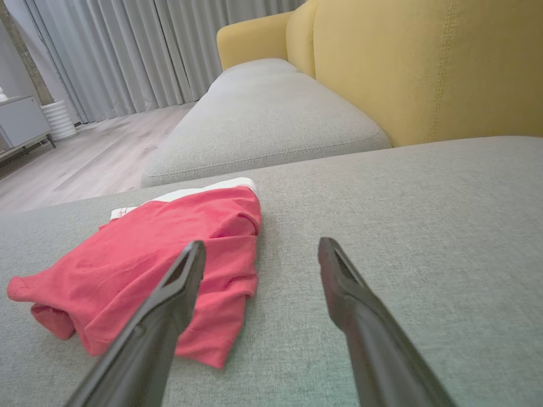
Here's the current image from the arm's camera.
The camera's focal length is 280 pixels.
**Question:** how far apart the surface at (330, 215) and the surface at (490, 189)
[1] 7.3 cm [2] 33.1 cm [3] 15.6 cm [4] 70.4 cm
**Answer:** [3]

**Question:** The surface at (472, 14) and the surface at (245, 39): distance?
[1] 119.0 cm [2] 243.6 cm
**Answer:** [2]

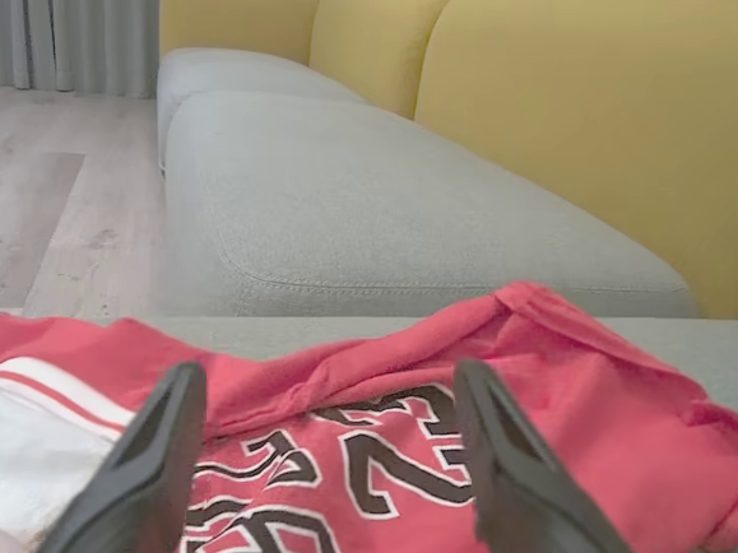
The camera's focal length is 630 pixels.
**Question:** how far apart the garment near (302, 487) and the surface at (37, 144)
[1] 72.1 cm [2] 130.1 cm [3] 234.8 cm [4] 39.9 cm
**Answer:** [3]

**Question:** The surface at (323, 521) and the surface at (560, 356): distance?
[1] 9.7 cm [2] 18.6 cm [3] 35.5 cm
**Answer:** [2]

